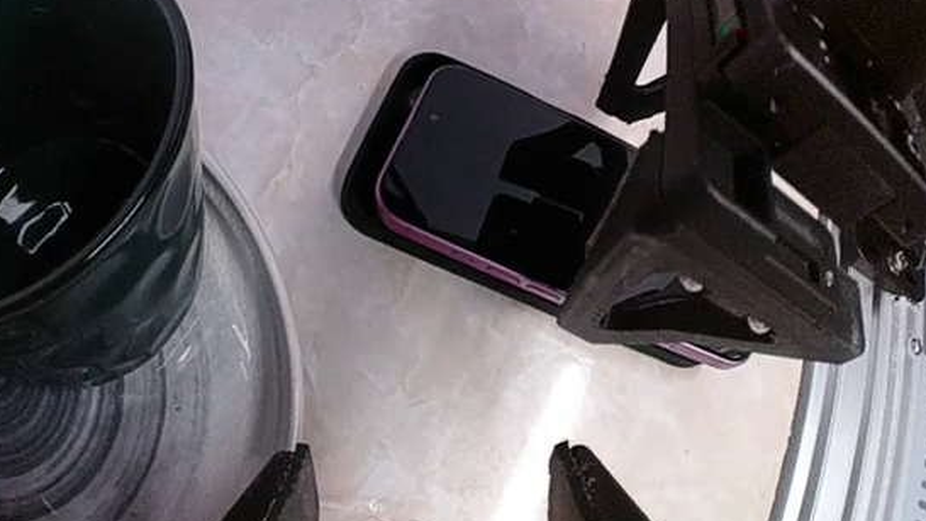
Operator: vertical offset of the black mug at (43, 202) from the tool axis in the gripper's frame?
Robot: up 0.011 m
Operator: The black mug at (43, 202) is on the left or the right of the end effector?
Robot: left
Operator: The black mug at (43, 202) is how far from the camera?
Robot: 0.159 m
